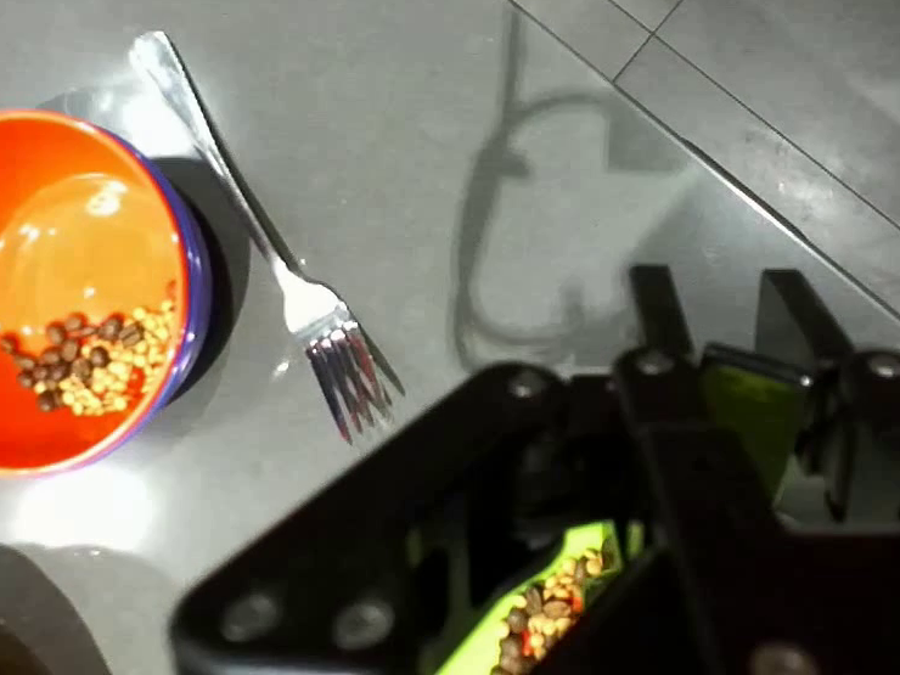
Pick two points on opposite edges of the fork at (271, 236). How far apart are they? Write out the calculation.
Actual span ≈ 19.6 cm
Edge pixels: (156, 32), (375, 421)
Span in pixels = √((375 − 156)² + (421 − 32)²) = 446 px
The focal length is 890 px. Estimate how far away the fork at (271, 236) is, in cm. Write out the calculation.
Distance = focal length × actual span ÷ span in pixels = 890 × 19.6 ÷ 446 = 39.1 cm
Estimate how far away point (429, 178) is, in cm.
37.0
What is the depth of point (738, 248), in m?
0.346
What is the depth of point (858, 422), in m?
0.121
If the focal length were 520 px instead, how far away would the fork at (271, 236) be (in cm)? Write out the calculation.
Distance = focal length × actual span ÷ span in pixels = 520 × 19.6 ÷ 446 = 22.9 cm
